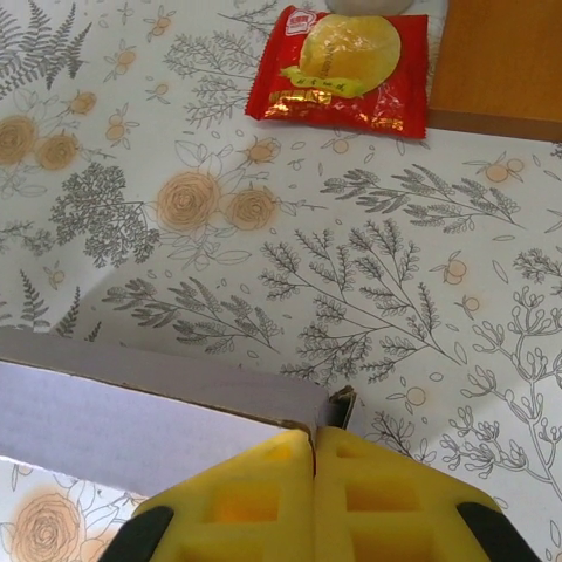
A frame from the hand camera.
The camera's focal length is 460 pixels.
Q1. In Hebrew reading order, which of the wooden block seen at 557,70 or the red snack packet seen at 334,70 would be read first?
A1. The wooden block.

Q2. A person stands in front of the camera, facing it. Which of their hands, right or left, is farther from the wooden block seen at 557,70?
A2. Right.

